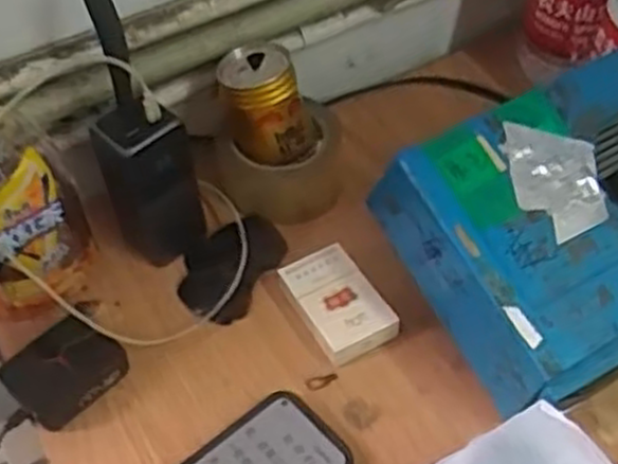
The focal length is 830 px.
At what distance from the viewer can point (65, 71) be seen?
0.621 metres

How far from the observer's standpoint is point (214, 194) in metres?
0.718

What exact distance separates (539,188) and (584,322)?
9.9 centimetres

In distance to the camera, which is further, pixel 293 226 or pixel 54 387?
pixel 293 226

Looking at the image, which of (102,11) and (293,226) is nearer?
(102,11)

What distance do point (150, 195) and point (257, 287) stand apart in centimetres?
11.0

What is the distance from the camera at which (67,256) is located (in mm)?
630

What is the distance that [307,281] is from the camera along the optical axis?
0.642 meters

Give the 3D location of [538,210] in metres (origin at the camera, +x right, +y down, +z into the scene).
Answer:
(0.153, -0.014, 0.553)

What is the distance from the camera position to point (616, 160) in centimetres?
59.0

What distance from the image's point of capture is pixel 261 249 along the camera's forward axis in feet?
2.324

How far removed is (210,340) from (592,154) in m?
0.310

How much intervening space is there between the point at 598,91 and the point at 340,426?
0.302 m

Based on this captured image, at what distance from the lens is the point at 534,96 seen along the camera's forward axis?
1.919 feet

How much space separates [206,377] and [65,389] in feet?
0.329

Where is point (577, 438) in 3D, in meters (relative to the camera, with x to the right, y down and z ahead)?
(0.148, 0.114, 0.446)

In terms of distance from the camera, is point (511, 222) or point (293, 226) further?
point (293, 226)

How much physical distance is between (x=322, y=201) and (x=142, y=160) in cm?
17.1

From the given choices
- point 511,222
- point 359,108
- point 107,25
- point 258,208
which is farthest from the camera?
point 359,108

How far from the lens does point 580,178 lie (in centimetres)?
56.5

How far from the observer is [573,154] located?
57.6 centimetres

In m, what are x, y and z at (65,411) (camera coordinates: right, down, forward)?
(-0.174, 0.128, 0.589)

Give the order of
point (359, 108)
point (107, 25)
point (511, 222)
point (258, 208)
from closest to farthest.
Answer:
point (511, 222), point (107, 25), point (258, 208), point (359, 108)
